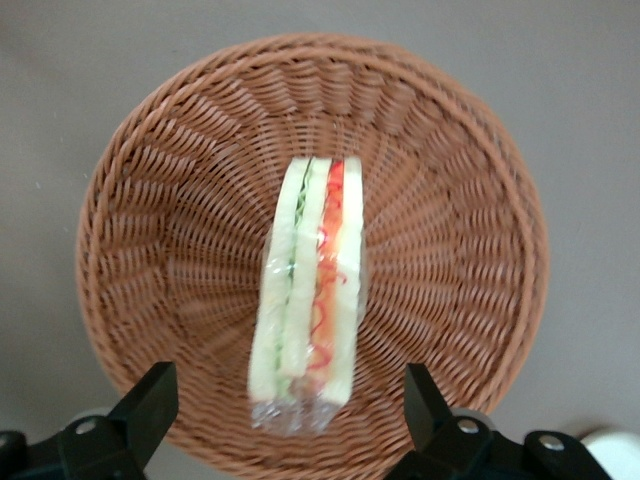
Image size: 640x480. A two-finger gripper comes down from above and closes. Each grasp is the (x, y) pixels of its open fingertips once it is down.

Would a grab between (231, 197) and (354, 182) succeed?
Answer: No

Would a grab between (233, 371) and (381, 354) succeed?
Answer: Yes

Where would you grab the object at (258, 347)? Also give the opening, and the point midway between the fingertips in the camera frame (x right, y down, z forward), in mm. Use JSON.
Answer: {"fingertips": [[235, 322], [385, 314]], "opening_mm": 76, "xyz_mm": [-6, 37, 198]}

